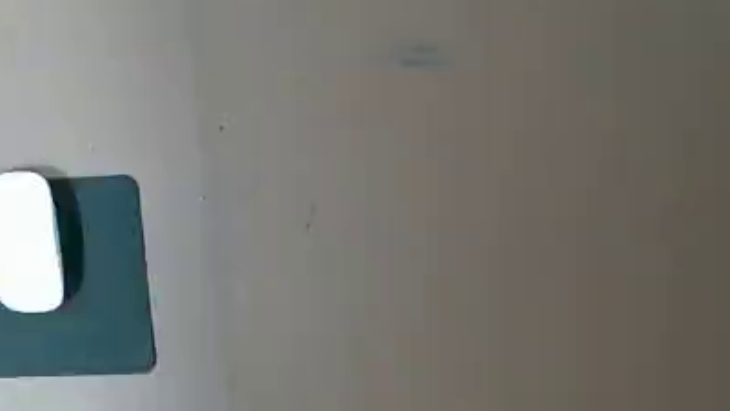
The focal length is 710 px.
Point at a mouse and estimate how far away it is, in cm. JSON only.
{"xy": [22, 240], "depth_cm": 55.4}
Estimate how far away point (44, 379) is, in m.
0.587
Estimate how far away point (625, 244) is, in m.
0.557
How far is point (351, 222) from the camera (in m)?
0.559
